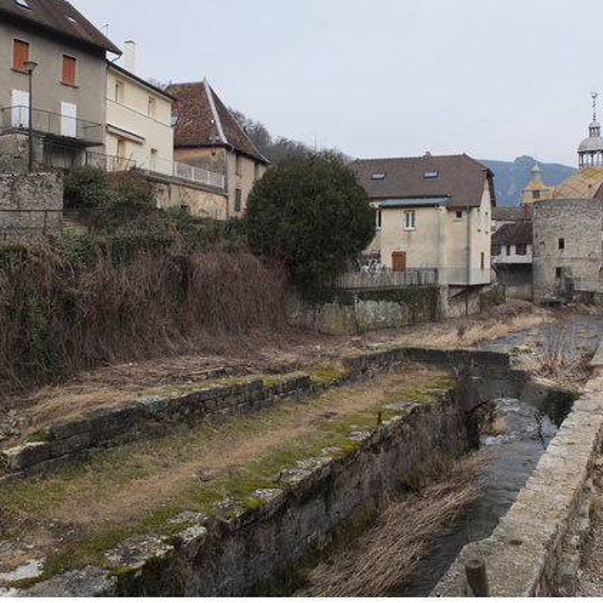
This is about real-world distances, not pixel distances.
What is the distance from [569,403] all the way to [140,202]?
13.2 m

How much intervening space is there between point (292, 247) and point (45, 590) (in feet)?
54.0

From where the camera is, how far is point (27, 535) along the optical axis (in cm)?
487

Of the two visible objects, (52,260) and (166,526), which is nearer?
(166,526)

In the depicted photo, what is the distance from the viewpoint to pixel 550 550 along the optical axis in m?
4.40

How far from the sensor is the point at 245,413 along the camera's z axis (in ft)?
30.8

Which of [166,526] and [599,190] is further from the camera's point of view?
[599,190]

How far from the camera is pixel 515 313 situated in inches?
1429

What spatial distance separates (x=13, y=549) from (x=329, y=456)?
13.0 feet

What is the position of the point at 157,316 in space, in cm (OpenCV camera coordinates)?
(-342, 35, 1409)

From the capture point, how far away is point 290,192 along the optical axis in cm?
2002

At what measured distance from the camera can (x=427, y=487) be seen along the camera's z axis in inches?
373

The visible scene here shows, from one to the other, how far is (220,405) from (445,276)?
80.3ft

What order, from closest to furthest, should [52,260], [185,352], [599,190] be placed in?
[52,260] → [185,352] → [599,190]

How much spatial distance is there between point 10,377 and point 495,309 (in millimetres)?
31496

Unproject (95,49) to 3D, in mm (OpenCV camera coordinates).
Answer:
(-8156, -9960, 22851)

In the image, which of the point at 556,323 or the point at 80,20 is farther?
the point at 556,323

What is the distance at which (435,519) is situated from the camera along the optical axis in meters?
7.90

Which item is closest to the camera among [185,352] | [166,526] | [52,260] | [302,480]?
[166,526]

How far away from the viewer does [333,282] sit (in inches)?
884

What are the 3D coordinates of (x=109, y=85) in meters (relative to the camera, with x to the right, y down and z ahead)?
(-8.00, -9.01, 24.17)

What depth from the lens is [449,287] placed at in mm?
31782

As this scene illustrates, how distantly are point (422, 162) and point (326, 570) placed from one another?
32467 millimetres
